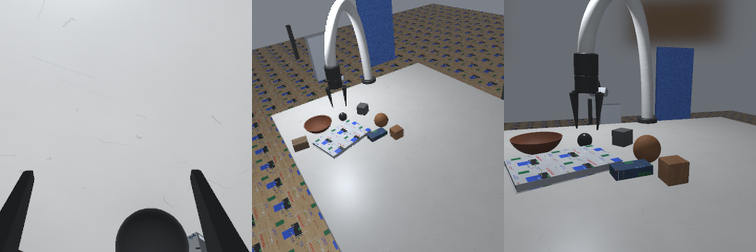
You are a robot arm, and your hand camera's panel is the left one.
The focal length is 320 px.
<question>Where along the depth axis is the ball at (151, 248), counting from the camera? Report lengths in centimetres.</question>
<answer>around 16.9 cm</answer>
<question>Please compute the straight-line distance between the ball at (151, 248) and the surface at (99, 224). Report lengths in centimetres.</question>
<answer>around 5.3 cm</answer>
<question>The surface at (164, 35): less than 7 cm from camera?</question>
<answer>nope</answer>
<question>Estimate the distance from the camera to the surface at (99, 224). Report lengths in centimetres.</question>
<answer>around 21.1 cm</answer>
<question>Kindly provide the distance between the surface at (133, 136) and the surface at (74, 67). Report lengths in centimetres.</question>
<answer>around 4.9 cm</answer>
<question>The surface at (74, 67): less than 10 cm from camera?</question>
<answer>nope</answer>
